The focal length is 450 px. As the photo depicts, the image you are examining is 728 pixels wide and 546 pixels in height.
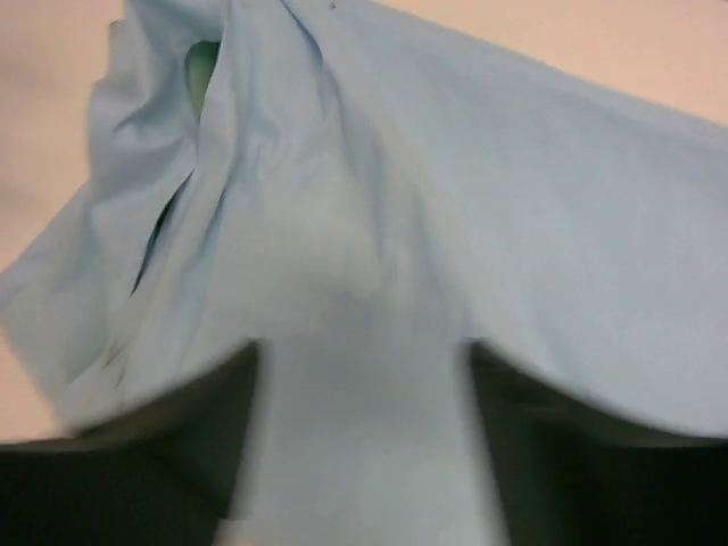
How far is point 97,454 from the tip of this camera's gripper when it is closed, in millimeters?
99

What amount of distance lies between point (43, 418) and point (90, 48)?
349mm

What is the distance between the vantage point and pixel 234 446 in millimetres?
103

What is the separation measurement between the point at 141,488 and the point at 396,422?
23.1 cm

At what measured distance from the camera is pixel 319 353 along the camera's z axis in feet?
0.952

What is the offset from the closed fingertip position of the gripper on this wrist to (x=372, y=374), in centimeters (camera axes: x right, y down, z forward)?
(0.4, 3.9, 13.3)

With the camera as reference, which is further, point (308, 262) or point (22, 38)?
point (22, 38)

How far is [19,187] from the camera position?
1.382ft

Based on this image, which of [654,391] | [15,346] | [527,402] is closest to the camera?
[527,402]

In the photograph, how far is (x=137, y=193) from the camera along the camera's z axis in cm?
31.0

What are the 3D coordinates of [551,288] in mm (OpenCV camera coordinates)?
(113, 8, 277)

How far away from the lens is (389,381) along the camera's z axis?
27.9 centimetres

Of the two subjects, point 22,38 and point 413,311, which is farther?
point 22,38

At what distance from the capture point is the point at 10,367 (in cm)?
39.8

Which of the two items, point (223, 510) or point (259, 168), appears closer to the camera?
point (223, 510)

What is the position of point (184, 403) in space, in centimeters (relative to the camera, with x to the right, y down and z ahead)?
(-3.9, 2.7, 9.3)

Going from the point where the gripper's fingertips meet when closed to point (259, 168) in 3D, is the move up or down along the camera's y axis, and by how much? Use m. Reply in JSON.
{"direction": "up", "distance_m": 0.097}

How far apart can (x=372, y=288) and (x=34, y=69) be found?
1.386 ft

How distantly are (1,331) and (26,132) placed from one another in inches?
7.53

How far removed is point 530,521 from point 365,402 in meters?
0.207

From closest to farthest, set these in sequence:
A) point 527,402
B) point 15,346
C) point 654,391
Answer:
1. point 527,402
2. point 654,391
3. point 15,346

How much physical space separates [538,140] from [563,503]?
0.275 meters

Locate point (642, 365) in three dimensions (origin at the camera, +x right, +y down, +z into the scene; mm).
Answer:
(163, 54, 264)

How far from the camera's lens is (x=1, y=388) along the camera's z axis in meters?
0.397

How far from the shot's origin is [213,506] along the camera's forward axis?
3.50 inches

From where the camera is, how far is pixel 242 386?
0.358ft

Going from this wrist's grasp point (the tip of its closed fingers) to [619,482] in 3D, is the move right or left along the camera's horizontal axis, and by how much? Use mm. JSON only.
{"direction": "right", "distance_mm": 32}
